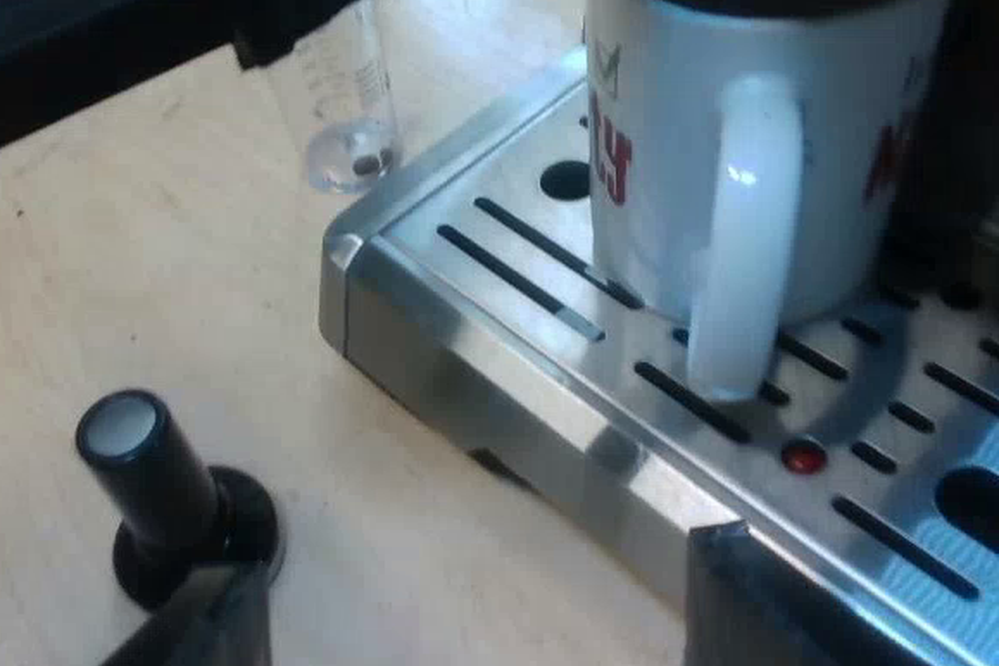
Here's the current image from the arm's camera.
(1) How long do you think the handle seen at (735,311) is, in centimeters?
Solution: 7 cm
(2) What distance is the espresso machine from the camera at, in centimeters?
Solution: 25 cm
